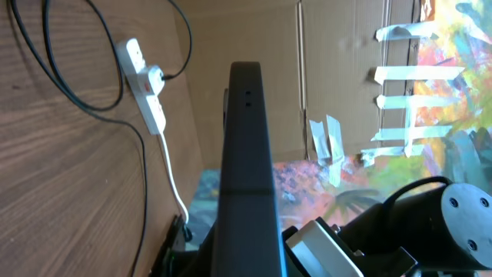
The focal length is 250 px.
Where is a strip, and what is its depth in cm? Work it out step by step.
Pixel: (420, 72)
Edge pixels: (374, 75), (459, 73)
Span in the image = sqrt((459 - 374)^2 + (75 - 73)^2) = 85 px
Physical span: about 33.4 cm
Distance = focal length * physical span / span in the image = 250 * 33.4 / 85 = 98.2 cm
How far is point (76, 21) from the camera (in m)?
0.363
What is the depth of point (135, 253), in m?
0.454
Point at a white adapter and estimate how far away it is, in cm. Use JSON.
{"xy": [144, 77], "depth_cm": 48.2}
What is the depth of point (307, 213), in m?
1.211
